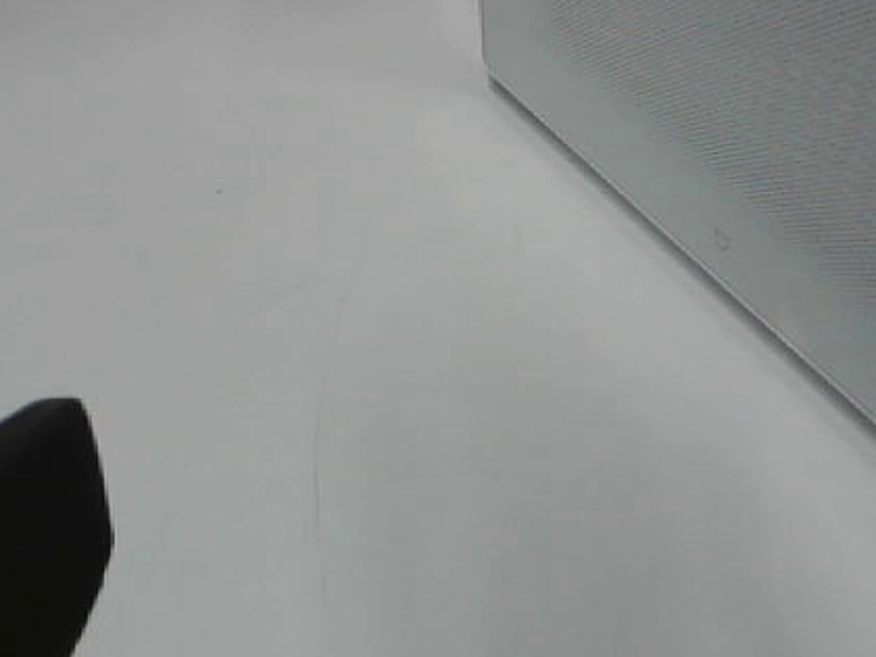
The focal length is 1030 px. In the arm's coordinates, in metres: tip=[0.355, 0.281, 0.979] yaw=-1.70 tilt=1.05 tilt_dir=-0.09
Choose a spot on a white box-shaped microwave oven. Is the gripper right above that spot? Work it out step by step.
White box-shaped microwave oven: pixel (858, 34)
Spot straight below the gripper: below the image
Gap right in the image ≈ 0.102 m
Gap up in the image ≈ 0.202 m
Image right, in the arm's axes = (cos(yaw), sin(yaw)) = (cos(-1.70), sin(-1.70)) = (-0.129, -0.992)
Image up, in the arm's axes = (-sin(yaw), cos(yaw)) = (0.992, -0.129)
Move = gap right × image right + gap up × image up = 0.102 × (-0.129, -0.992) + 0.202 × (0.992, -0.129) = (0.187, -0.127) m
New position = tip + move = (0.355, 0.281) + (0.187, -0.127) = (0.542, 0.154) m
Length of the move = √(0.187² + (-0.127)²) = 0.226 m
Lined up (within 0.02 m)? 0.226 ≥ 0.02, so no
